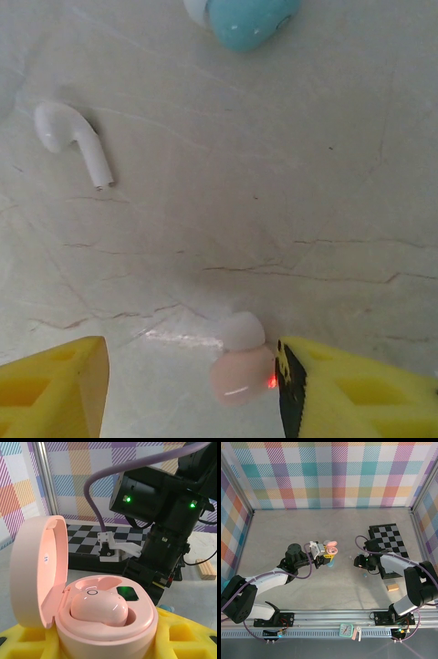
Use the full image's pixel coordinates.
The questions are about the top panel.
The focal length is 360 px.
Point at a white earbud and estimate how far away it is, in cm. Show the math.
Position in the image: (73, 137)
Edges: (35, 108), (108, 166)
Apparent span = √((108 − 35)² + (166 − 108)²) = 93 px
Real span ≈ 2.8 cm
Distance from the camera = focal length × real span ÷ apparent span = 360 × 2.8 ÷ 93 = 10.8 cm
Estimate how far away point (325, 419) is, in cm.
6.2
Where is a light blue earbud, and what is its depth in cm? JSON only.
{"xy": [244, 23], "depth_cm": 8.0}
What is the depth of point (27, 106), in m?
0.123
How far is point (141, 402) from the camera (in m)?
0.130
